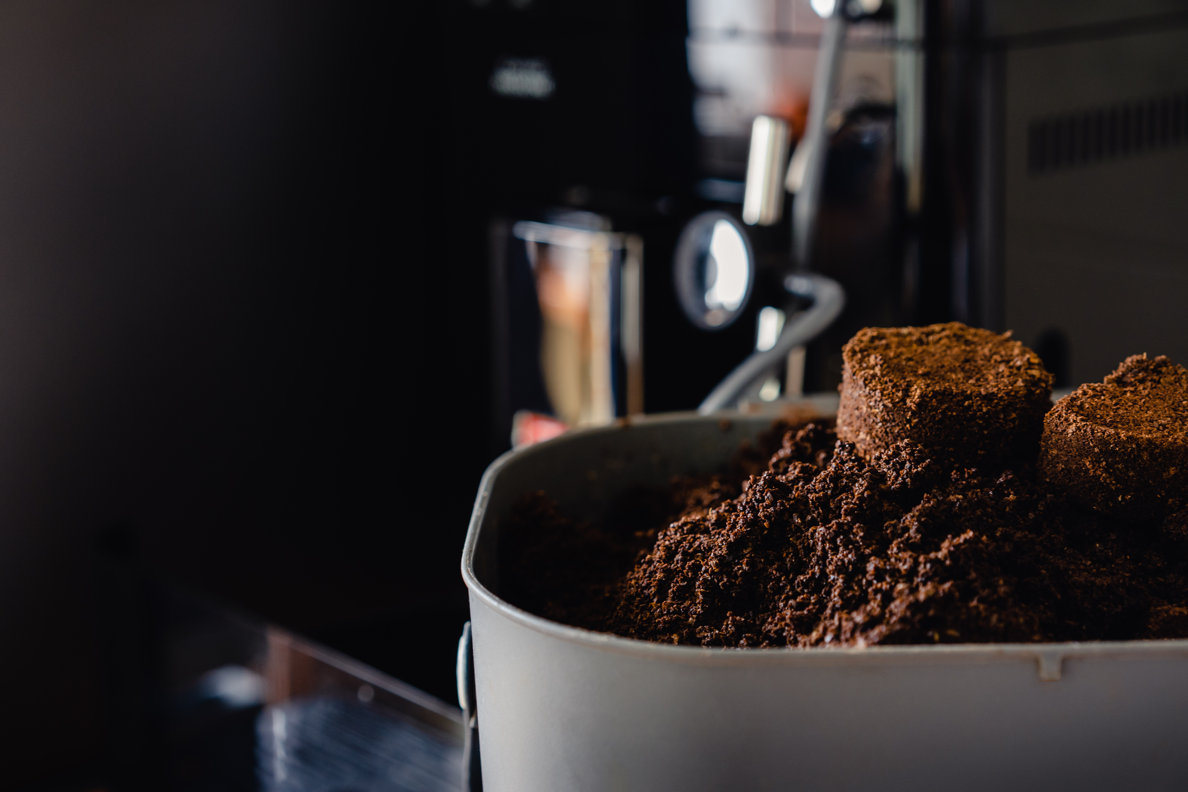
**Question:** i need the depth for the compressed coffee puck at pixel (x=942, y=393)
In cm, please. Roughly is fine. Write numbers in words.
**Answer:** forty-one centimetres

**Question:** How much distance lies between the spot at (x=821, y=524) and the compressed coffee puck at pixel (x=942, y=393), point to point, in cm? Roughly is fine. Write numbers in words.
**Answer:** five centimetres

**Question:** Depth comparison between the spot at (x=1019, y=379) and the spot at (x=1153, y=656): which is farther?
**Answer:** the spot at (x=1019, y=379)

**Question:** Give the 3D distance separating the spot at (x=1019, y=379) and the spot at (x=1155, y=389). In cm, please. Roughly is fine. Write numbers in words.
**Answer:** four centimetres

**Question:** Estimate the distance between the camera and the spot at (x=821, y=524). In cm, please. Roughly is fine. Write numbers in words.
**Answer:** forty centimetres

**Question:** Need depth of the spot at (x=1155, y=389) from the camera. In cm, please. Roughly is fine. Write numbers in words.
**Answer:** forty-two centimetres

